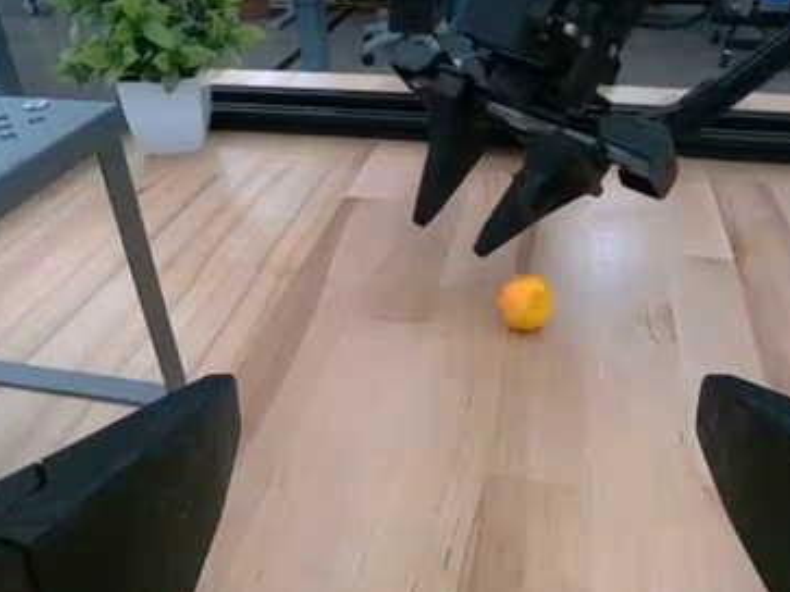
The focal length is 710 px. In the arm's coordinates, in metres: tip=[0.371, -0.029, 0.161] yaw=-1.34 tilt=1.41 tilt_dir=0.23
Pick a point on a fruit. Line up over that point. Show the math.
Fruit: pixel (523, 301)
Going straight down, the gripper lands: below the image
Offset right in the image ≈ 0.053 m
Offset up in the image ≈ 0.253 m
Image right, in the arm's axes = (cos(yaw), sin(yaw)) = (cos(-1.34), sin(-1.34)) = (0.229, -0.973)
Image up, in the arm's axes = (-sin(yaw), cos(yaw)) = (0.973, 0.229)
Move = offset right × image right + offset up × image up = 0.053 × (0.229, -0.973) + 0.253 × (0.973, 0.229) = (0.258, 0.006) m
New position = tip + move = (0.371, -0.029) + (0.258, 0.006) = (0.629, -0.023) m
Length of the move = √(0.258² + 0.006²) = 0.258 m
Lined up already (within 0.02 m)? 0.258 ≥ 0.02, so no
